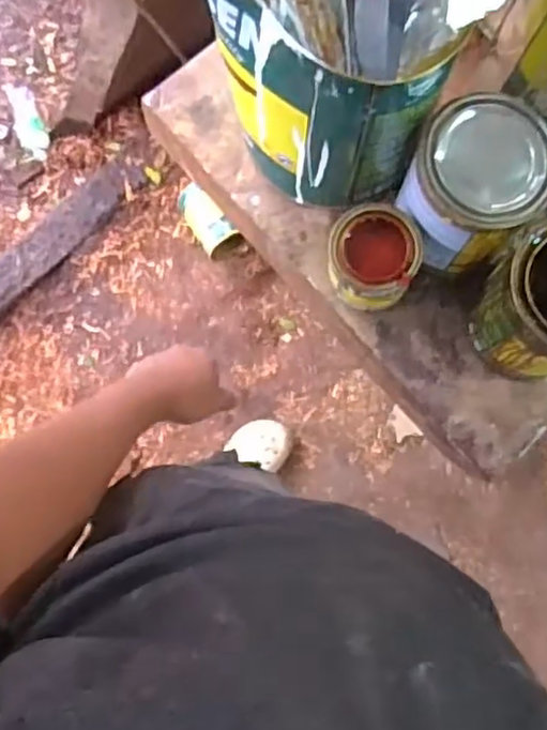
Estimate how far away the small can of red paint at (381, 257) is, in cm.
57.9
